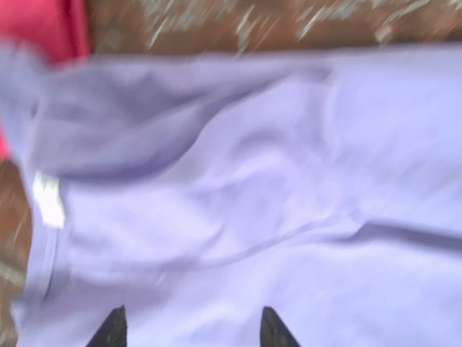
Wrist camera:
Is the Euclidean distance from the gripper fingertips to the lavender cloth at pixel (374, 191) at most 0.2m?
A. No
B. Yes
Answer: B. Yes
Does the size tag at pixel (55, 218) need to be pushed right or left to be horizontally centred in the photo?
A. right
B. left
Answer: A. right
